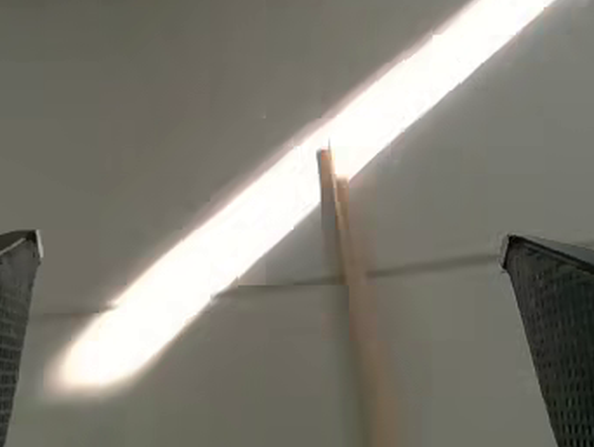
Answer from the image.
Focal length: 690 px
Query: Which one is closer up, pixel x=372, y=437 or pixel x=325, y=306?
Result: Pixel x=372, y=437.
Query: Camera-to-pixel x=534, y=303 range in inches? A rough figure will do.
Result: Approximately 4 inches.
Query: Depth-wise, pixel x=301, y=272 or pixel x=575, y=343: which comes first?
Result: Pixel x=575, y=343.
Query: Between pixel x=23, y=265 and pixel x=332, y=253, which is further from where the shot was taken?
Result: Pixel x=332, y=253.
